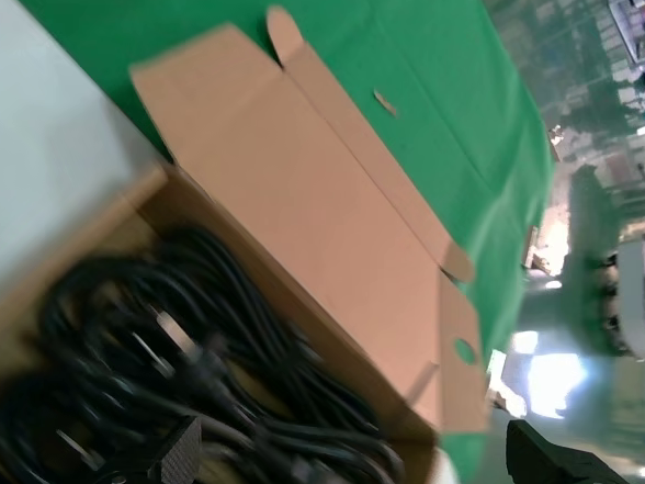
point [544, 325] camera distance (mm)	2430
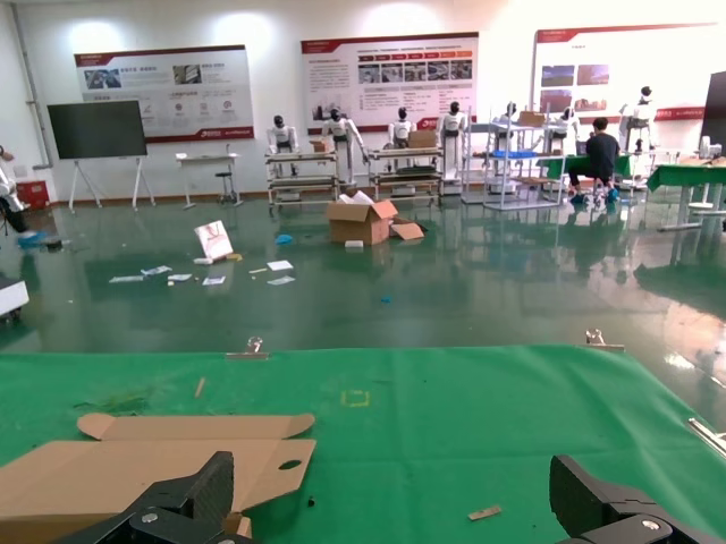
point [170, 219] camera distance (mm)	5874
